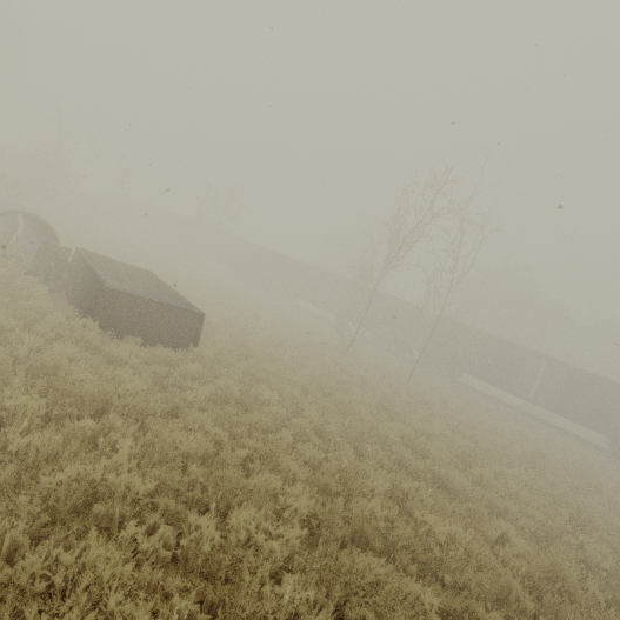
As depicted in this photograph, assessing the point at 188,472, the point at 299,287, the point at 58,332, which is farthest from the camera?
the point at 299,287

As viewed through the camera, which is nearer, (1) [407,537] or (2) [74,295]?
(1) [407,537]

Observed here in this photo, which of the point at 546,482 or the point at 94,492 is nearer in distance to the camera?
the point at 94,492

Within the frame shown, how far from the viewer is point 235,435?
7.49 m

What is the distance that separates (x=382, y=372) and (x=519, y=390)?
17325 millimetres

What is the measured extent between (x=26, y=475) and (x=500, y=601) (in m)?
6.62

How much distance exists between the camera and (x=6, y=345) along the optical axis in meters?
7.44

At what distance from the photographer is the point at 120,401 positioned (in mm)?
6619

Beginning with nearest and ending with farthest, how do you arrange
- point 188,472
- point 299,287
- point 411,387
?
point 188,472
point 411,387
point 299,287

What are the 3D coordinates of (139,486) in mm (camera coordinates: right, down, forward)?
(-2055, 2121, 4722)

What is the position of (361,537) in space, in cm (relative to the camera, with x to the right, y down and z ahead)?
(75, 325, 557)

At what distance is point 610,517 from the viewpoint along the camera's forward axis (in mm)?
12151

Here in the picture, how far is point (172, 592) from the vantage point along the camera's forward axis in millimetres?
4136

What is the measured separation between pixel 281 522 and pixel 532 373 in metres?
32.4

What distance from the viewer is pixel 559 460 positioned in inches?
652

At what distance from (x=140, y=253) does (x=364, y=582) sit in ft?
103

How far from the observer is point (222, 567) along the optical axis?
4391mm

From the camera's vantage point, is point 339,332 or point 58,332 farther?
point 339,332

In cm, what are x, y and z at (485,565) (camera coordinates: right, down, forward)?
(289, 418, 635)

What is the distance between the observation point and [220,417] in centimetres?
752
